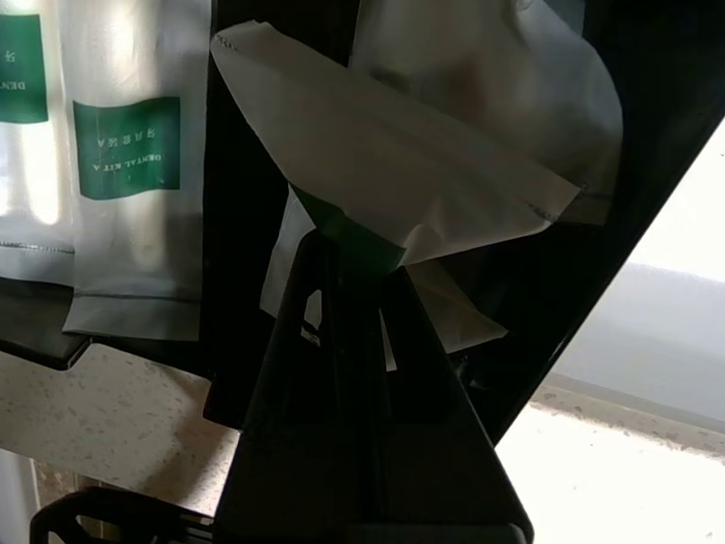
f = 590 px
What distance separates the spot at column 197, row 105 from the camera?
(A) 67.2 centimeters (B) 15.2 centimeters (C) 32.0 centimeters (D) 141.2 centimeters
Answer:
(B)
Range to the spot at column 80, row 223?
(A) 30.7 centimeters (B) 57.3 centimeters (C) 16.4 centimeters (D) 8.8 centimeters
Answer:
(C)
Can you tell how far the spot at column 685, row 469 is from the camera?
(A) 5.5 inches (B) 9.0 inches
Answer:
(B)
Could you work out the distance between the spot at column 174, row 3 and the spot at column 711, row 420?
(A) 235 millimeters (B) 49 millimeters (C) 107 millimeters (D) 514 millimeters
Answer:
(A)
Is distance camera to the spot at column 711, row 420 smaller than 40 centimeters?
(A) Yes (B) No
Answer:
(A)
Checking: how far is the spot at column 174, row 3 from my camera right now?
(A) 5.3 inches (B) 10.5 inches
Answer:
(A)
